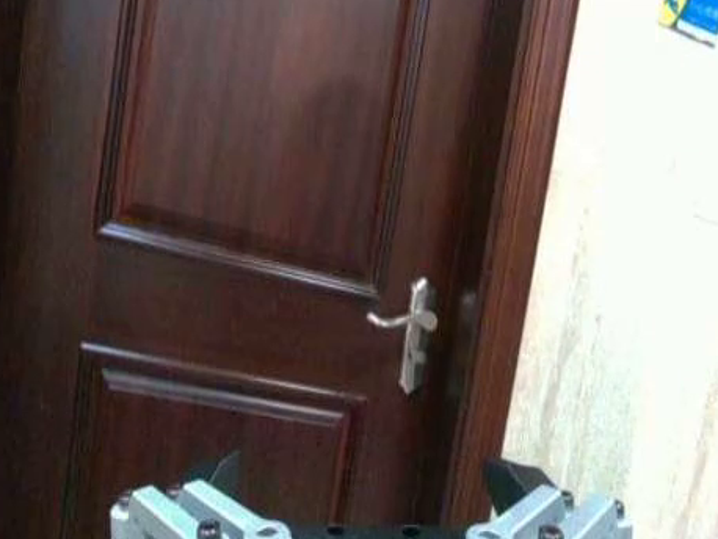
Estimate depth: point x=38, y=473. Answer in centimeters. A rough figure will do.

Approximately 77cm.

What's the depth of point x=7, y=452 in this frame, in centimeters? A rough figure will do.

Approximately 75cm.

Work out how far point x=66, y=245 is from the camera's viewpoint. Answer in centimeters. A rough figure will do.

Approximately 76cm.

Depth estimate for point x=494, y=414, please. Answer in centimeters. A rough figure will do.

Approximately 80cm.

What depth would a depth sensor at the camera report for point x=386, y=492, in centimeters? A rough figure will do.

Approximately 90cm.

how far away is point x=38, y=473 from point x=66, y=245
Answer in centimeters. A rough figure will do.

Approximately 27cm.

